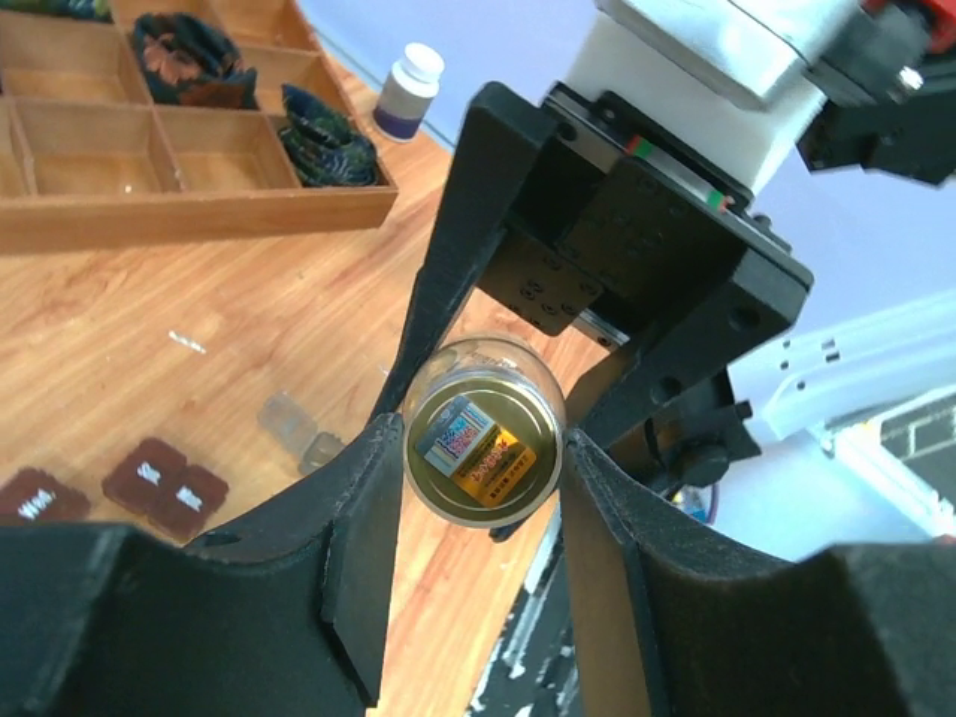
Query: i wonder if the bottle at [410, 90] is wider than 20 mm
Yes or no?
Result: Yes.
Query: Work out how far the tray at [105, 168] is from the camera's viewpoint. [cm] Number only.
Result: 43.1
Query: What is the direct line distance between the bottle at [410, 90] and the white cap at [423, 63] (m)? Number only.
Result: 0.028
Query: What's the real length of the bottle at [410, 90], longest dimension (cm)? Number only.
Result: 9.4
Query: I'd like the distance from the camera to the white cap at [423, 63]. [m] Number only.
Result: 0.563
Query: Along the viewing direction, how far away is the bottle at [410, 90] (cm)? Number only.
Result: 57.1
